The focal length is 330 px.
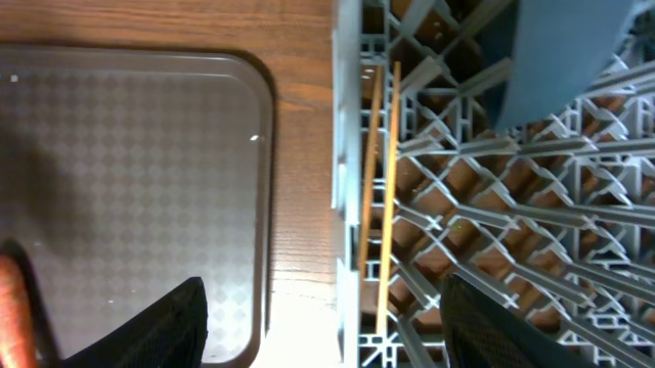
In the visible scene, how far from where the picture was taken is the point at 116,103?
0.995 feet

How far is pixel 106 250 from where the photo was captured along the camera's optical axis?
307 mm

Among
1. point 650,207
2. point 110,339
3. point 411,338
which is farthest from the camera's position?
point 650,207

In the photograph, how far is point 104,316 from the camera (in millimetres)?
308

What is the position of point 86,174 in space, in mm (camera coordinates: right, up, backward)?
(-220, 8, -304)

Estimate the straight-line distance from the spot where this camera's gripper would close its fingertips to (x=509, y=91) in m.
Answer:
0.131

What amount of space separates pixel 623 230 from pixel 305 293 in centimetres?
29.2

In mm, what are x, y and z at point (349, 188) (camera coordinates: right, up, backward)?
(16, -4, -209)

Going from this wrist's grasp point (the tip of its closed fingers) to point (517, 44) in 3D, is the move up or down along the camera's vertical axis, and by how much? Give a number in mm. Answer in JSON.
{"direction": "up", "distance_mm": 92}

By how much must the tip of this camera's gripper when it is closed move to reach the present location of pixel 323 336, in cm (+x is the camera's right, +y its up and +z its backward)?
(0.0, -11.2, -21.9)

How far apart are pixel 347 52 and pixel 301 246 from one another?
17.8cm

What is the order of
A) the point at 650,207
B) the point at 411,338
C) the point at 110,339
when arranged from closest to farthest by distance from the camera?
the point at 110,339
the point at 411,338
the point at 650,207

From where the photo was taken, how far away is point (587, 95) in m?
0.289

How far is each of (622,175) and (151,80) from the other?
0.433 metres

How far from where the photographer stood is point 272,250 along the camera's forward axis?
1.019 ft

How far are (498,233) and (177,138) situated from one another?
30.2cm

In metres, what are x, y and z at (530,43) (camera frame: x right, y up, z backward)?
(0.085, 0.058, -0.136)

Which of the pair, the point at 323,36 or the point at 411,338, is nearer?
the point at 411,338

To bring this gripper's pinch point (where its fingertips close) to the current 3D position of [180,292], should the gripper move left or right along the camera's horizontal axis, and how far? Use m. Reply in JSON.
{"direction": "left", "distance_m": 0.038}

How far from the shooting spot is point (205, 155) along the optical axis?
0.306 meters

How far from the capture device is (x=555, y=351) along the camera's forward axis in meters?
0.060

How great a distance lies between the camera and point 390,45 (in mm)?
290

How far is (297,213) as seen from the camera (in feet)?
1.017

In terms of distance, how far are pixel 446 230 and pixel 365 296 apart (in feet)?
0.318

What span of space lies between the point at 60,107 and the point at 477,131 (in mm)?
380

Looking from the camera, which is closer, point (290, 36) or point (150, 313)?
point (150, 313)

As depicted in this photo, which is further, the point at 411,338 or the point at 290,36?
the point at 290,36
